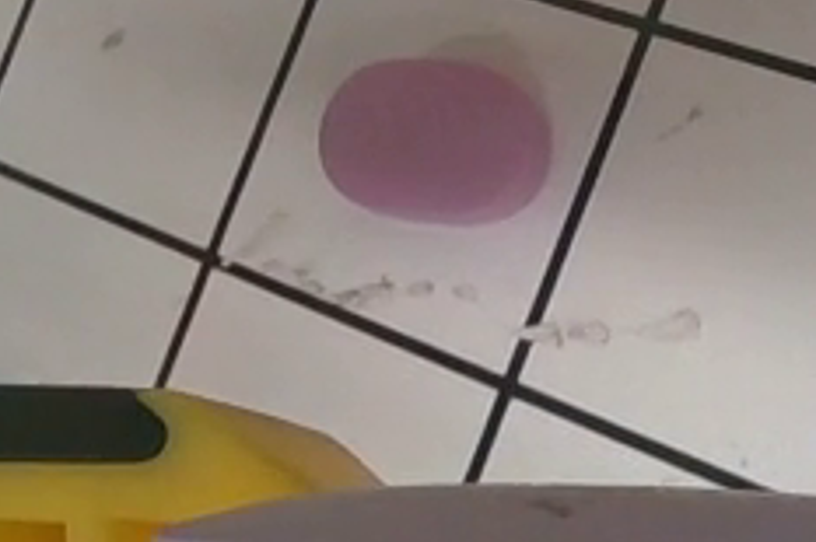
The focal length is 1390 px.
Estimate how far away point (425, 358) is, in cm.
36.8
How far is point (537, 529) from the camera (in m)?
0.081
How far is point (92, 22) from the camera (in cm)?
42.9
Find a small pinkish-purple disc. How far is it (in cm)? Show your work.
Location: (422, 138)
Edge pixels: (320, 143), (551, 143)
Apparent size = 551 - 320 = 231 px
Real size ~ 6.0 cm
Distance = focal length * real size / apparent size = 1390 * 6.0 / 231 = 36.1 cm
